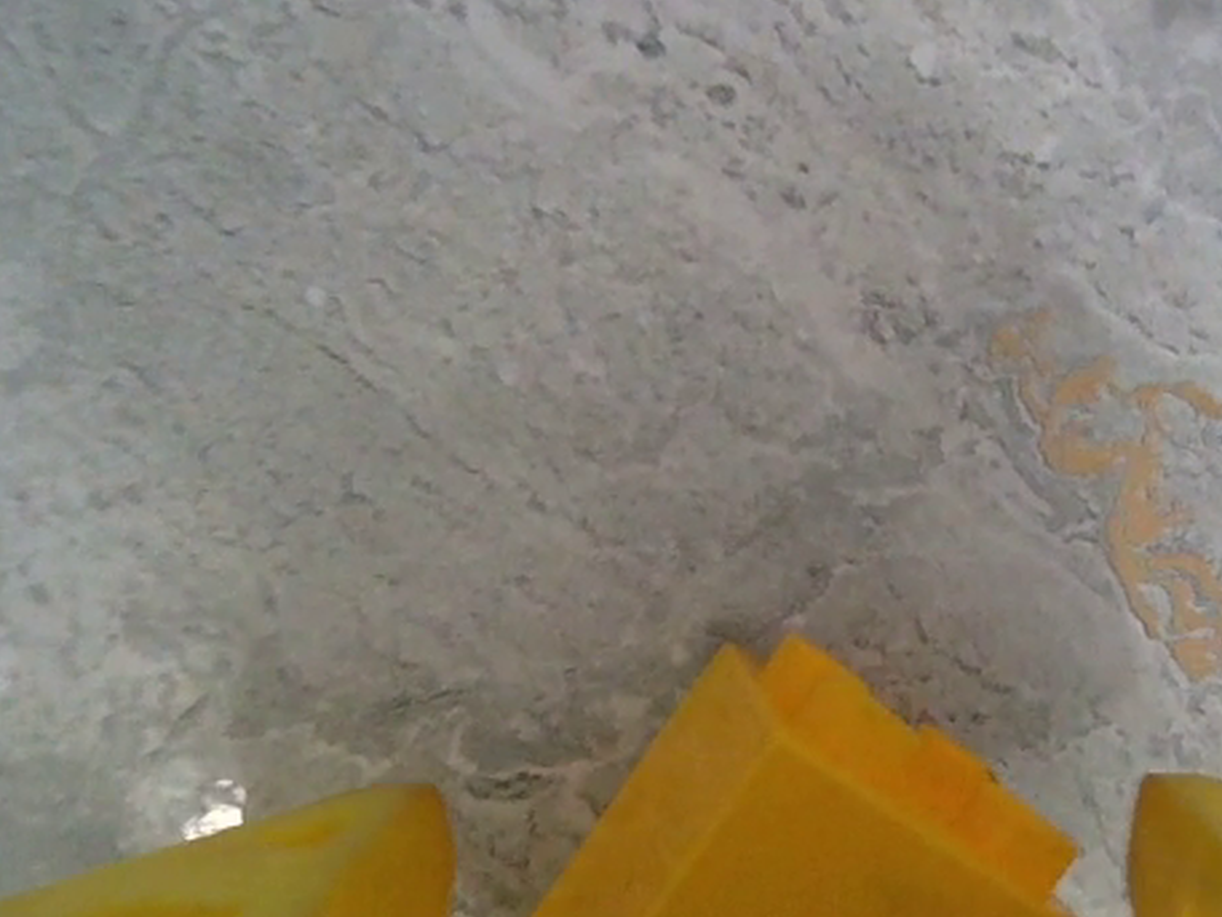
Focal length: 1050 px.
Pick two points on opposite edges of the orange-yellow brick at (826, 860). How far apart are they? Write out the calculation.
Physical span ≈ 4.3 cm
Opposite edges: (573, 860), (1070, 860)
Span in pixels = 1070 − 573 = 497 px
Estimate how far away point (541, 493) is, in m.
0.101
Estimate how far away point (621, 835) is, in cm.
9.0
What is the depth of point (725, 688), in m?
0.092
